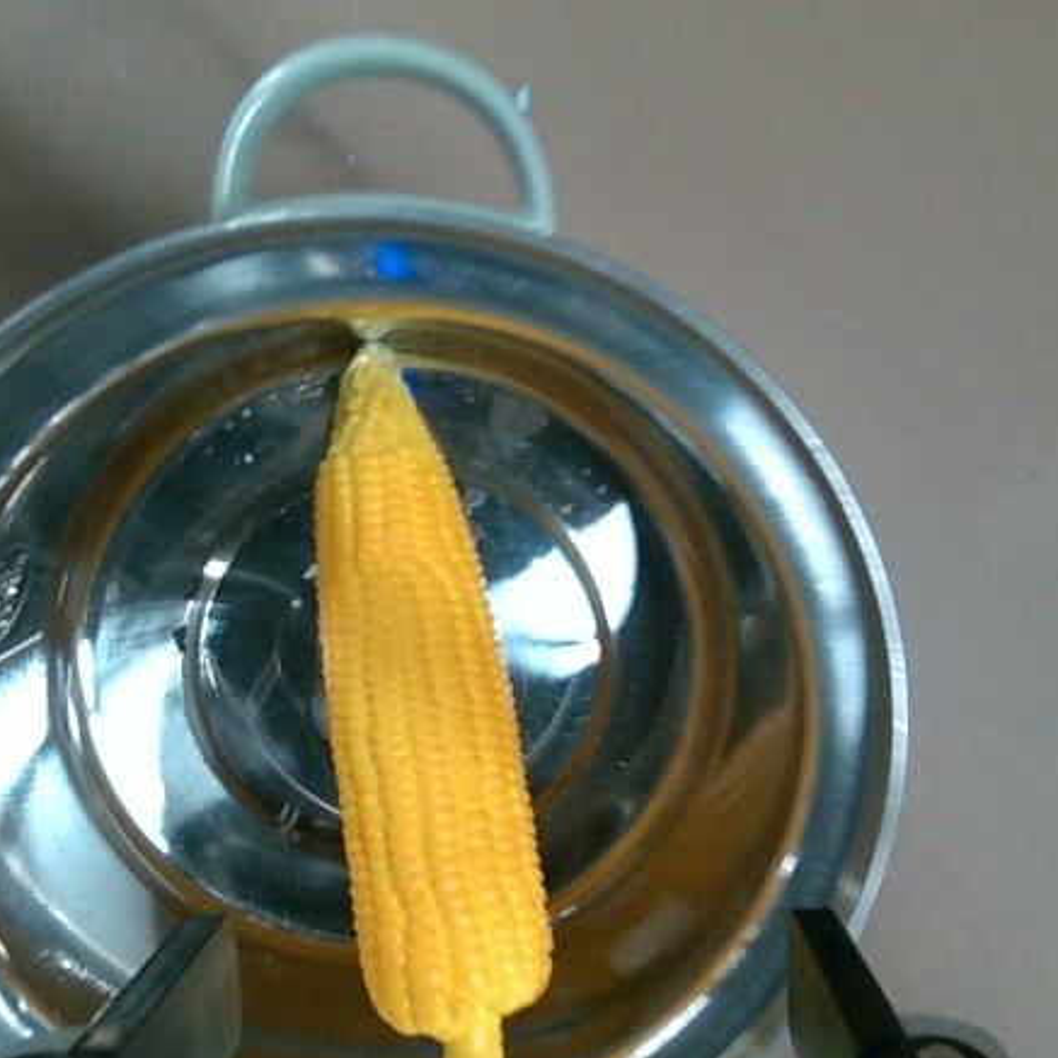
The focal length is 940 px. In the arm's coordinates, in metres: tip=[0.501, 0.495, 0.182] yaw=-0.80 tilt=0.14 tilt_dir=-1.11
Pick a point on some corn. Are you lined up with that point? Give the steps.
Corn: pixel (422, 720)
Spot straight below the gripper: (493, 784)
Gap right in the image ≈ -0.017 m
Gap up in the image ≈ 0.017 m
Image right, in the arm's axes = (cos(yaw), sin(yaw)) = (cos(-0.80), sin(-0.80)) = (0.697, -0.717)
Image up, in the arm's axes = (-sin(yaw), cos(yaw)) = (0.717, 0.697)
Move = gap right × image right + gap up × image up = -0.017 × (0.697, -0.717) + 0.017 × (0.717, 0.697) = (0.000, 0.024) m
Goal = tip + move = (0.501, 0.495) + (0.000, 0.024) = (0.501, 0.519) m
Length of the move = √(0.000² + 0.024²) = 0.024 m
Lined up (within 0.02 m)? 0.024 ≥ 0.02, so no
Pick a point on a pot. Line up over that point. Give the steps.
Pot: pixel (69, 749)
Spot straight below the gripper: (493, 784)
Gap right in the image ≈ -0.119 m
Gap up in the image ≈ -0.002 m
Image right, in the arm's axes = (cos(yaw), sin(yaw)) = (cos(-0.80), sin(-0.80)) = (0.697, -0.717)
Image up, in the arm's axes = (-sin(yaw), cos(yaw)) = (0.717, 0.697)
Move = gap right × image right + gap up × image up = -0.119 × (0.697, -0.717) + (-0.002) × (0.717, 0.697) = (-0.084, 0.084) m
Goal = tip + move = (0.501, 0.495) + (-0.084, 0.084) = (0.417, 0.579) m
Length of the move = √((-0.084)² + 0.084²) = 0.119 m
Lined up already (within 0.02 m)? 0.119 ≥ 0.02, so no
